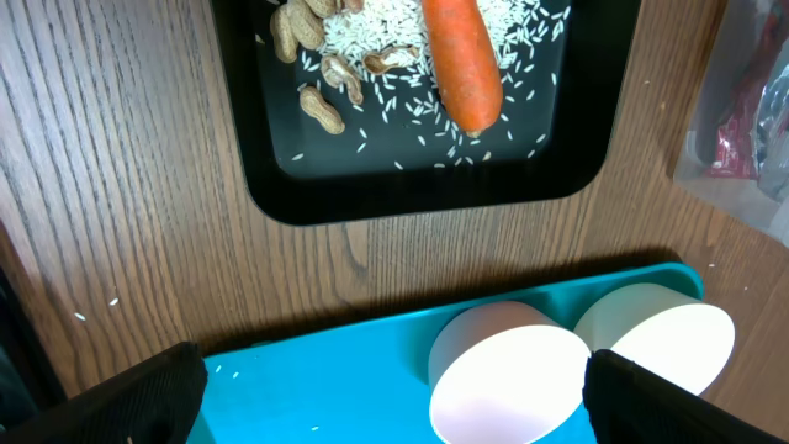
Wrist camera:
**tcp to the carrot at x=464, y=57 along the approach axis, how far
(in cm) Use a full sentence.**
Along the gripper's pointing direction, the carrot at x=464, y=57 lies ahead of the fingertips by 13.1cm.

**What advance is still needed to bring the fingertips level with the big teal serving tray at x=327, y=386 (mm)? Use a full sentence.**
The approach-axis offset between the TCP and the big teal serving tray at x=327, y=386 is 145mm.

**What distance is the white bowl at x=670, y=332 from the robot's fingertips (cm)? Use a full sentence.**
Right now, the white bowl at x=670, y=332 is 27.3cm from the gripper tips.

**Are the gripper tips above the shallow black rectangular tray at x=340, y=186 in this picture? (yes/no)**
No.

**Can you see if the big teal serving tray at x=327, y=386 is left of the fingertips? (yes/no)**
Yes

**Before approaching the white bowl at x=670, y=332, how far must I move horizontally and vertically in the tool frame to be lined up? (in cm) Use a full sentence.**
In the gripper frame, pointing the fingers straight at the white bowl at x=670, y=332 calls for a shift of 19.5cm right and 12.1cm down.

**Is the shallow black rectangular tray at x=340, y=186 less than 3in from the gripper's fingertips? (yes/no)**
No

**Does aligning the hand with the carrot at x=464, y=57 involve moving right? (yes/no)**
Yes

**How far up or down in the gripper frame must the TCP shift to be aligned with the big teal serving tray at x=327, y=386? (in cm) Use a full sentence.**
The up/down move of the end effector in its own frame that lines it up with the big teal serving tray at x=327, y=386 is 17.0cm down.

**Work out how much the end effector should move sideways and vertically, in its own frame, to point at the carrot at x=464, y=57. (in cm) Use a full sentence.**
Aligning the claw with the carrot at x=464, y=57 in the gripper's own frame takes 3.2cm right and 6.0cm up.

